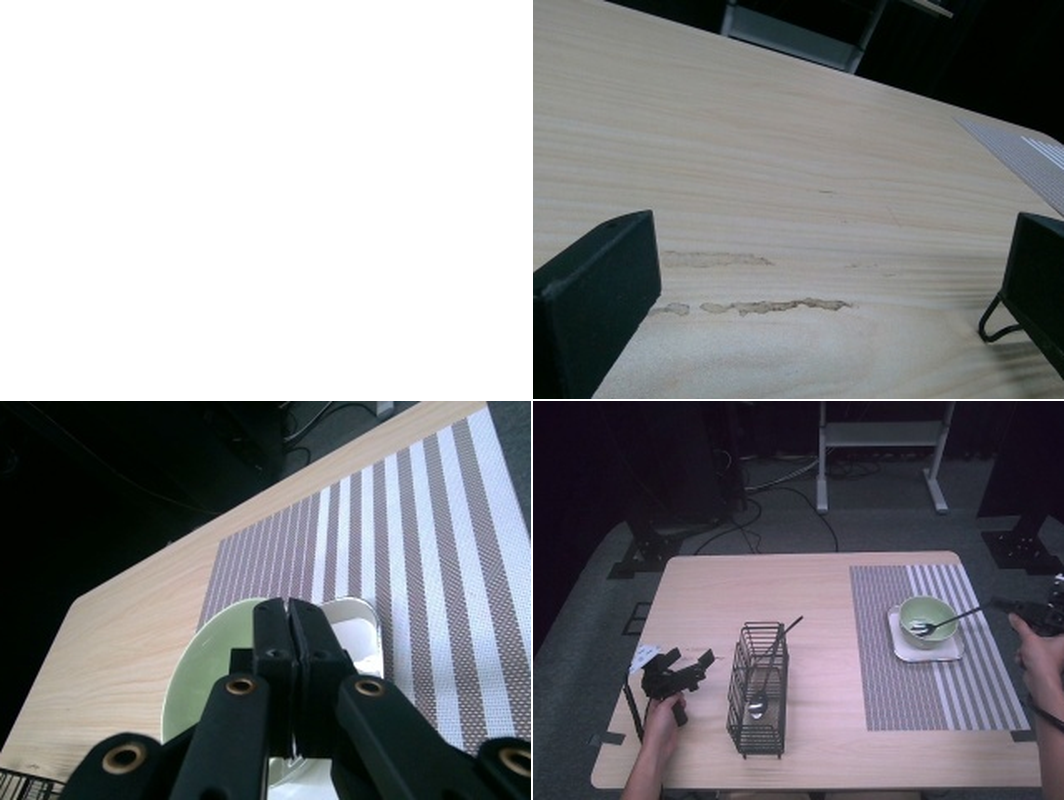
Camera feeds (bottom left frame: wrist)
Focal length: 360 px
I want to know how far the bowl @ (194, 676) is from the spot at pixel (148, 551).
Around 148.9 centimetres, point to point.
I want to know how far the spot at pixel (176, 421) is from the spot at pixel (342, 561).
Around 138.3 centimetres, point to point.
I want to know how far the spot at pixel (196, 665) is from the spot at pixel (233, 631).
Around 3.8 centimetres, point to point.
